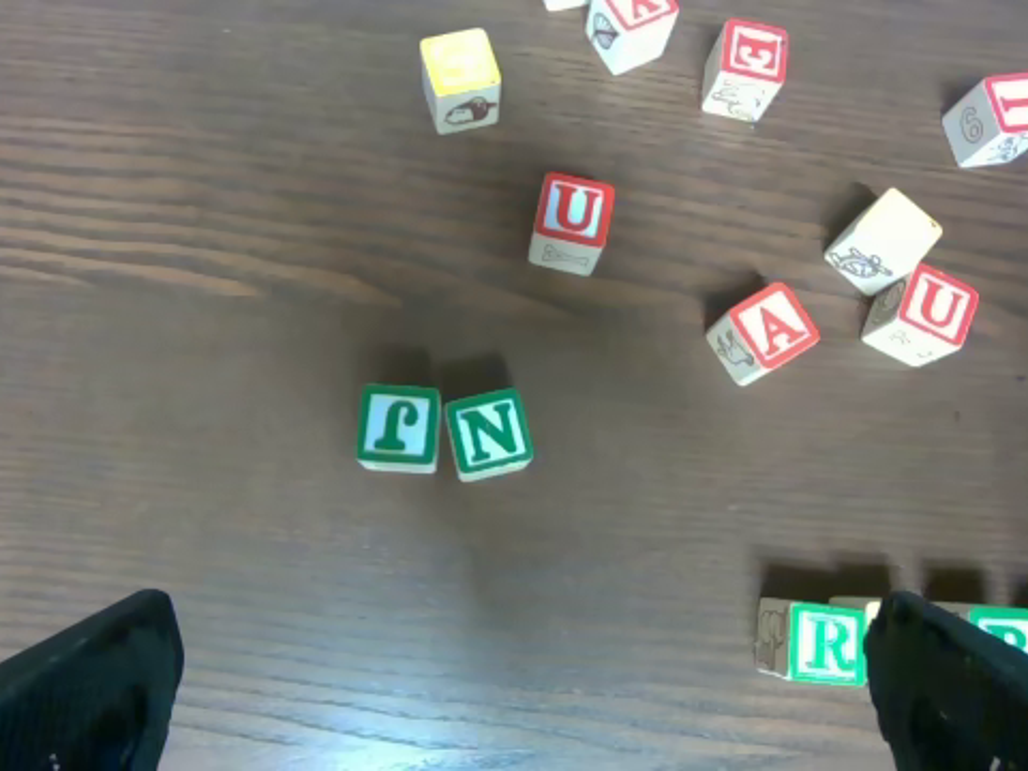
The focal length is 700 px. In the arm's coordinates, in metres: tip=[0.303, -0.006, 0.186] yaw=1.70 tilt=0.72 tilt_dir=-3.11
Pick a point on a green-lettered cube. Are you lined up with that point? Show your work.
Green-lettered cube: pixel (399, 407)
Spot straight below the gripper: (469, 594)
Offset right in the image ≈ -0.029 m
Offset up in the image ≈ 0.069 m
Image right, in the arm's axes = (cos(yaw), sin(yaw)) = (cos(1.70), sin(1.70)) = (-0.129, 0.992)
Image up, in the arm's axes = (-sin(yaw), cos(yaw)) = (-0.992, -0.129)
Move = offset right × image right + offset up × image up = -0.029 × (-0.129, 0.992) + 0.069 × (-0.992, -0.129) = (-0.065, -0.038) m
Target = tip + move = (0.303, -0.006) + (-0.065, -0.038) = (0.238, -0.044) m
Length of the move = √((-0.065)² + (-0.038)²) = 0.075 m
Lined up (within 0.02 m)? 0.075 ≥ 0.02, so no
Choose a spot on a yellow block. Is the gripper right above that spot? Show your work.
Yellow block: pixel (457, 54)
Spot straight below the gripper: (469, 594)
Offset right in the image ≈ -0.012 m
Offset up in the image ≈ 0.226 m
Image right, in the arm's axes = (cos(yaw), sin(yaw)) = (cos(1.70), sin(1.70)) = (-0.129, 0.992)
Image up, in the arm's axes = (-sin(yaw), cos(yaw)) = (-0.992, -0.129)
Move = offset right × image right + offset up × image up = -0.012 × (-0.129, 0.992) + 0.226 × (-0.992, -0.129) = (-0.223, -0.041) m
Target = tip + move = (0.303, -0.006) + (-0.223, -0.041) = (0.080, -0.047) m
Length of the move = √((-0.223)² + (-0.041)²) = 0.227 m
Lined up (within 0.02 m)? 0.227 ≥ 0.02, so no
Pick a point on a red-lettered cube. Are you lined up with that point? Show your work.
Red-lettered cube: pixel (761, 335)
Spot straight below the gripper: (469, 594)
Offset right in the image ≈ 0.116 m
Offset up in the image ≈ 0.103 m
Image right, in the arm's axes = (cos(yaw), sin(yaw)) = (cos(1.70), sin(1.70)) = (-0.129, 0.992)
Image up, in the arm's axes = (-sin(yaw), cos(yaw)) = (-0.992, -0.129)
Move = offset right × image right + offset up × image up = 0.116 × (-0.129, 0.992) + 0.103 × (-0.992, -0.129) = (-0.117, 0.102) m
Target = tip + move = (0.303, -0.006) + (-0.117, 0.102) = (0.186, 0.096) m
Length of the move = √((-0.117)² + 0.102²) = 0.155 m
Lined up (within 0.02 m)? 0.155 ≥ 0.02, so no
